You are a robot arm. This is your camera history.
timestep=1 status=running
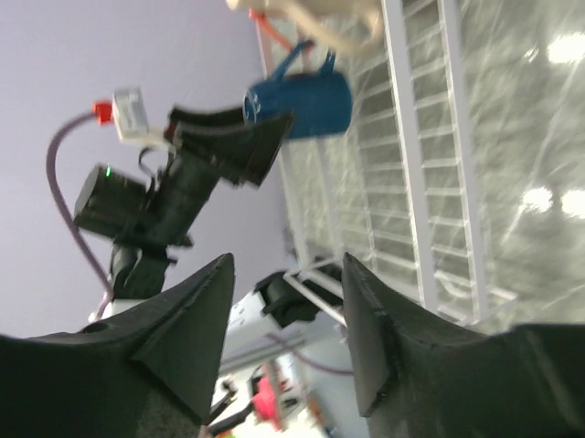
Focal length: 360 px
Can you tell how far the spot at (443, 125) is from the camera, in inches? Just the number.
14.1
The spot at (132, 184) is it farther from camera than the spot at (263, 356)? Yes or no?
No.
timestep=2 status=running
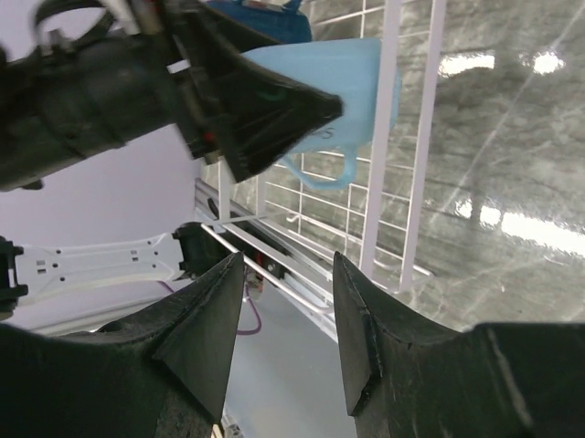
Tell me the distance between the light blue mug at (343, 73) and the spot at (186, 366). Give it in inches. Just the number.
8.3
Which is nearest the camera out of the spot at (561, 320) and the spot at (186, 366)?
spot at (186, 366)
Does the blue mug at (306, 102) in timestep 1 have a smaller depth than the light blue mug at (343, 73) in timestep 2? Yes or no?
No.
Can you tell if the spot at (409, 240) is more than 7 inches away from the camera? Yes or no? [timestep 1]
Yes.
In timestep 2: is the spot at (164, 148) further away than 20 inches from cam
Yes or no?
Yes.
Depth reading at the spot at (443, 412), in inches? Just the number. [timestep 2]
1.6
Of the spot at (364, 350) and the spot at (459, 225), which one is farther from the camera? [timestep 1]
spot at (459, 225)
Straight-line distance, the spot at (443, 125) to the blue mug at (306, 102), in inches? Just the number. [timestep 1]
5.8
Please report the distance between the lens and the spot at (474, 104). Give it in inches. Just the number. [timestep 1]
12.5
